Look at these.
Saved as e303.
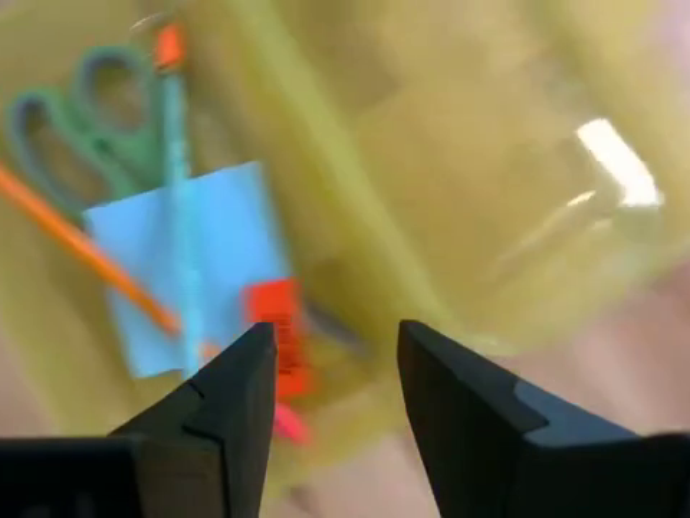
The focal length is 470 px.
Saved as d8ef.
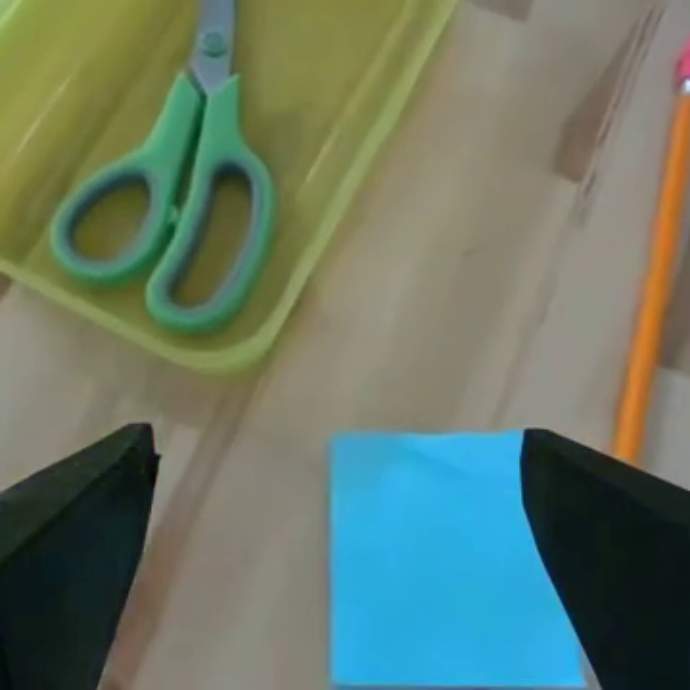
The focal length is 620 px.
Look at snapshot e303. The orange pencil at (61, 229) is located 15.2 cm from the end effector's fingertips.
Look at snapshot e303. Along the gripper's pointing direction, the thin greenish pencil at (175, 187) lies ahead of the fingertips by 10.1 cm.
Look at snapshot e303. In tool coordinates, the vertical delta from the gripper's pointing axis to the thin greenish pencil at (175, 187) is 1.5 cm up.
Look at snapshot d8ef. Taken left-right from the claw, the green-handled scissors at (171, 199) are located 5.5 cm to the left.
